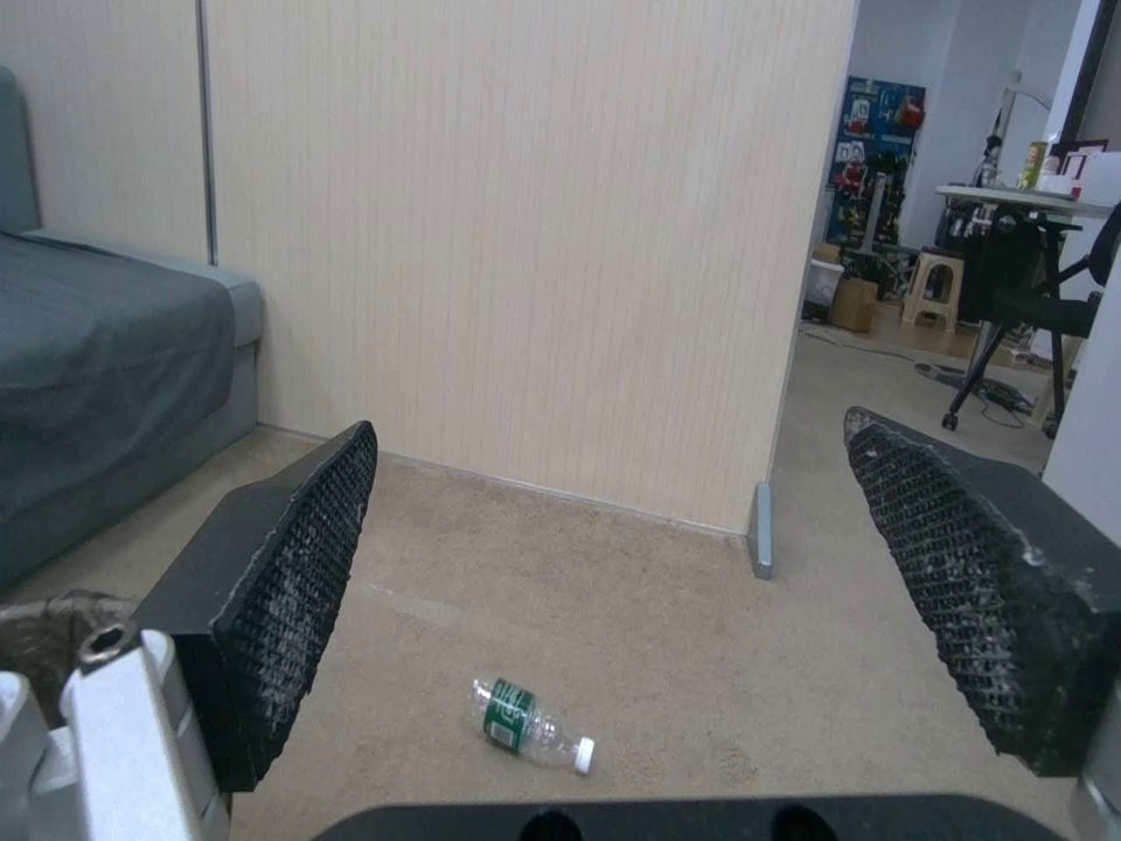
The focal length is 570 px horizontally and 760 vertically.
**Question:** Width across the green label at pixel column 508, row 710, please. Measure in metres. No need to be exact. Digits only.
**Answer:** 0.05

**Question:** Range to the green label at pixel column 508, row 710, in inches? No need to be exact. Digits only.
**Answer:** 30

